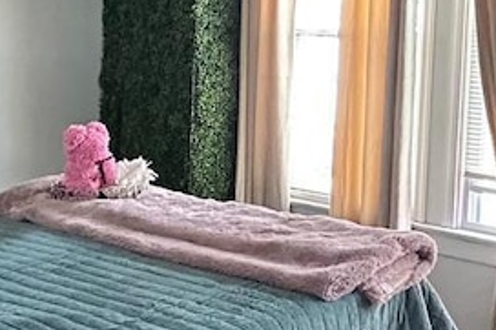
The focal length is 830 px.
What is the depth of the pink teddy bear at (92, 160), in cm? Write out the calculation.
Edge pixels: (88, 122), (88, 199)
Physical size ≈ 28.7 cm
Apparent size = 199 − 122 = 77 px
Distance = focal length × physical size / apparent size = 830 × 28.7 / 77 = 309.4 cm
